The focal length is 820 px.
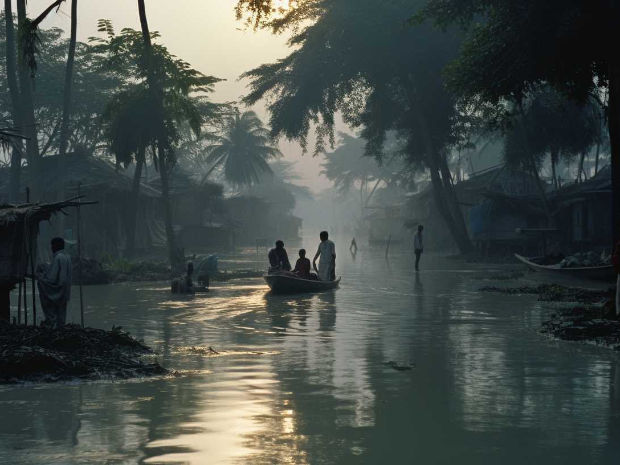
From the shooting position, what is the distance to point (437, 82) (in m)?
40.2

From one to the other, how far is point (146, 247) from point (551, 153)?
2250cm

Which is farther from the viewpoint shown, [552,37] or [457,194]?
[457,194]

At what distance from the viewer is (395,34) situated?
38829 millimetres

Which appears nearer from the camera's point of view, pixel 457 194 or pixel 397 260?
pixel 397 260

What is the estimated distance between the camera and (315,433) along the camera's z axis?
707cm

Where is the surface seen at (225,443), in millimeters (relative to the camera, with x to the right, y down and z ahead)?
(-685, 1719, 6704)

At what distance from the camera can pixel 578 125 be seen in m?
39.0

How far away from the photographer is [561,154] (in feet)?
139

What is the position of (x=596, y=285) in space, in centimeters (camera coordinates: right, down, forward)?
(762, 140, 2209)

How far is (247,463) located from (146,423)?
1.57m

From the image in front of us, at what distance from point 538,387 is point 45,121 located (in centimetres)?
5010

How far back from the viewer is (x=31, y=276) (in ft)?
41.1

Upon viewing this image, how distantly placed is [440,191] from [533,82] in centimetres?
1953

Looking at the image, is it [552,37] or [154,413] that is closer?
[154,413]

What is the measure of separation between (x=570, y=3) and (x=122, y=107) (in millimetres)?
21652

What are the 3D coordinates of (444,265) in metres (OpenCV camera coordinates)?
(5.84, 1.45, 36.02)

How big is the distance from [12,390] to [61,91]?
46.8 metres

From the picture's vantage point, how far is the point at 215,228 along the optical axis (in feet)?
189

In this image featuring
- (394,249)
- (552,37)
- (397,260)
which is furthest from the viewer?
(394,249)

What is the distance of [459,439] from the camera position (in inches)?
275

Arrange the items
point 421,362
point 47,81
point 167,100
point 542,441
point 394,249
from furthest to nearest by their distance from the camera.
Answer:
point 394,249 → point 47,81 → point 167,100 → point 421,362 → point 542,441

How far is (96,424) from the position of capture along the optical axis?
24.0 ft
